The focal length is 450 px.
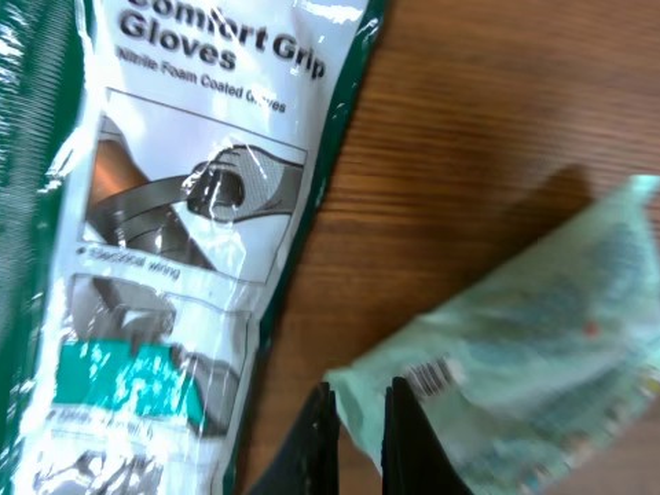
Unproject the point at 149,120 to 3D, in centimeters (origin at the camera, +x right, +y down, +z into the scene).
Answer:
(-4.4, -3.1, 11.2)

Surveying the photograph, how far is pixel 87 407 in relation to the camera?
0.126 meters

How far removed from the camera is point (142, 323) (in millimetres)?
123

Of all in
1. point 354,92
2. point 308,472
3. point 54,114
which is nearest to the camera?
point 308,472

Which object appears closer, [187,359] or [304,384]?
[187,359]

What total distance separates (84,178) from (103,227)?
13 mm

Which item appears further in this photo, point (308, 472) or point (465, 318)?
point (465, 318)

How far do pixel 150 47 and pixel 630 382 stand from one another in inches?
6.97

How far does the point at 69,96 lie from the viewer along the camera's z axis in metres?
0.108

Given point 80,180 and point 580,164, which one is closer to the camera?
point 80,180

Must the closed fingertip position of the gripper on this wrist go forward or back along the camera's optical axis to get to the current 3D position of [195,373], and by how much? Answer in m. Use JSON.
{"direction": "forward", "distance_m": 0.032}

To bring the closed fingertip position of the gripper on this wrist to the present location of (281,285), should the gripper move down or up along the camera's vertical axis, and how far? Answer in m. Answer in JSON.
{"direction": "up", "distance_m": 0.023}

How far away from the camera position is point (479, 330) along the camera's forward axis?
0.134 m

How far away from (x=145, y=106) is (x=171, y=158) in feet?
0.044

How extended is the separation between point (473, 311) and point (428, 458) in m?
0.080

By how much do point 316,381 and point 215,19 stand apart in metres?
0.111

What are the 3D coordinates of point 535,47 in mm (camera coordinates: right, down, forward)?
(66, -64, 138)

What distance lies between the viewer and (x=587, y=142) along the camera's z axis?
0.490ft

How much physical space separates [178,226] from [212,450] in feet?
0.218

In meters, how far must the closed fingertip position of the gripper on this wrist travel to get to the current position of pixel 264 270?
0.047

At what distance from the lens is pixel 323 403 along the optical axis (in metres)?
0.083

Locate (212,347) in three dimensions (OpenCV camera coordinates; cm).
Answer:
(-3.2, 2.8, 12.5)

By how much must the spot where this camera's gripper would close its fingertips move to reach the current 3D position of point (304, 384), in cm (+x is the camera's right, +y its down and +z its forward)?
(-1.5, 1.2, 5.6)

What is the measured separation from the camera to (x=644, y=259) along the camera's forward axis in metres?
0.134

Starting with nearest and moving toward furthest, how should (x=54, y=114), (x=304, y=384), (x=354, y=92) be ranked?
(x=54, y=114) → (x=354, y=92) → (x=304, y=384)

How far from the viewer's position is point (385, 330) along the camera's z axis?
0.152 m

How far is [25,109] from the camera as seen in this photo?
0.352ft
